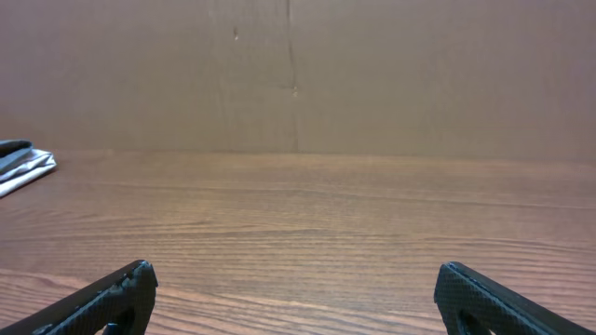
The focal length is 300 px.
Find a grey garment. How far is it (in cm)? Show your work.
Pixel: (15, 148)
Edge pixels: (16, 140), (16, 167)
Apparent span = 167 - 140 = 27 px
Actual span ≈ 5.2 cm
Distance = focal length · actual span / apparent span = 300 · 5.2 / 27 = 57.8 cm
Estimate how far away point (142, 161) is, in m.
0.644
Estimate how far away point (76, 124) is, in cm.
69.4
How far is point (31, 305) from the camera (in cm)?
31.5
